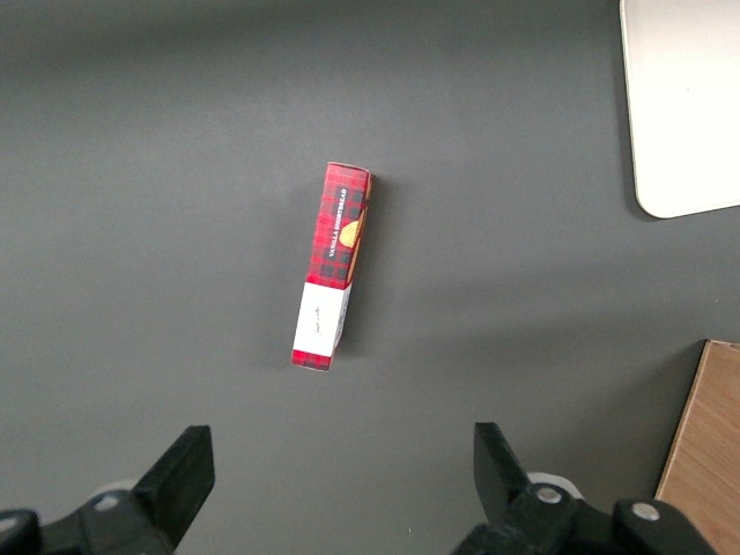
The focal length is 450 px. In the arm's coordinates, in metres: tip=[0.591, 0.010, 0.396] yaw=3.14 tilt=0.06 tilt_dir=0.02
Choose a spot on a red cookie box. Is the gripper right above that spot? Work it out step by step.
Red cookie box: pixel (333, 264)
Where the gripper would land: (381, 273)
Offset right in the image ≈ -0.044 m
Offset up in the image ≈ 0.023 m
Image right, in the arm's axes = (cos(yaw), sin(yaw)) = (cos(3.14), sin(3.14)) = (-1.000, 0.002)
Image up, in the arm's axes = (-sin(yaw), cos(yaw)) = (-0.002, -1.000)
Move = offset right · image right + offset up · image up = -0.044 · (-1.000, 0.002) + 0.023 · (-0.002, -1.000) = (0.044, -0.023) m
Target = tip + move = (0.591, 0.010) + (0.044, -0.023) = (0.635, -0.013) m
Distance to move = √(0.044² + (-0.023)²) = 0.050 m
Lined up (within 0.02 m)? 0.050 ≥ 0.02, so no
